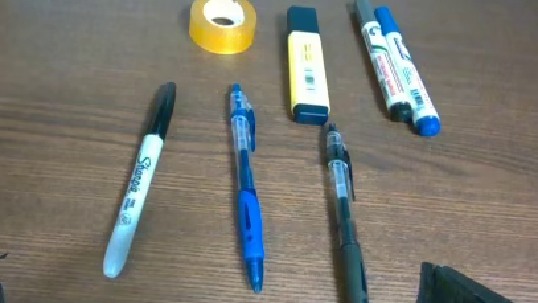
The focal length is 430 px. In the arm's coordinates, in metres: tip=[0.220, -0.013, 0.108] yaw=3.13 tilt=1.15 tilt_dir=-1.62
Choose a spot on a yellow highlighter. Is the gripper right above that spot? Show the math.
Yellow highlighter: pixel (308, 85)
Where the gripper would land: below the picture
Gap right in the picture ~ 0.074 m
Gap up in the picture ~ 0.185 m
Picture right, in the arm's axes = (cos(yaw), sin(yaw)) = (cos(3.13), sin(3.13)) = (-1.000, 0.012)
Picture up, in the arm's axes = (-sin(yaw), cos(yaw)) = (-0.012, -1.000)
Move = gap right * picture right + gap up * picture up = 0.074 * (-1.000, 0.012) + 0.185 * (-0.012, -1.000) = (-0.076, -0.184) m
Target = tip + move = (0.220, -0.013) + (-0.076, -0.184) = (0.144, -0.197) m
Length of the move = sqrt((-0.076)**2 + (-0.184)**2) = 0.199 m
Lined up (within 0.02 m)? 0.199 >= 0.02, so no
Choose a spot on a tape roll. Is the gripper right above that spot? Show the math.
Tape roll: pixel (224, 17)
Where the gripper would land: below the picture
Gap right in the picture ~ 0.015 m
Gap up in the picture ~ 0.264 m
Picture right, in the arm's axes = (cos(yaw), sin(yaw)) = (cos(3.13), sin(3.13)) = (-1.000, 0.012)
Picture up, in the arm's axes = (-sin(yaw), cos(yaw)) = (-0.012, -1.000)
Move = gap right * picture right + gap up * picture up = 0.015 * (-1.000, 0.012) + 0.264 * (-0.012, -1.000) = (-0.018, -0.264) m
Target = tip + move = (0.220, -0.013) + (-0.018, -0.264) = (0.202, -0.277) m
Length of the move = sqrt((-0.018)**2 + (-0.264)**2) = 0.265 m
Lined up (within 0.02 m)? 0.265 >= 0.02, so no
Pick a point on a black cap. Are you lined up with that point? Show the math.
Black cap: pixel (164, 98)
Where the gripper would land: below the picture
Gap right in the picture ~ -0.025 m
Gap up in the picture ~ 0.167 m
Picture right, in the arm's axes = (cos(yaw), sin(yaw)) = (cos(3.13), sin(3.13)) = (-1.000, 0.012)
Picture up, in the arm's axes = (-sin(yaw), cos(yaw)) = (-0.012, -1.000)
Move = gap right * picture right + gap up * picture up = -0.025 * (-1.000, 0.012) + 0.167 * (-0.012, -1.000) = (0.023, -0.167) m
Target = tip + move = (0.220, -0.013) + (0.023, -0.167) = (0.243, -0.180) m
Length of the move = sqrt(0.023**2 + (-0.167)**2) = 0.169 m
Lined up (within 0.02 m)? 0.169 >= 0.02, so no
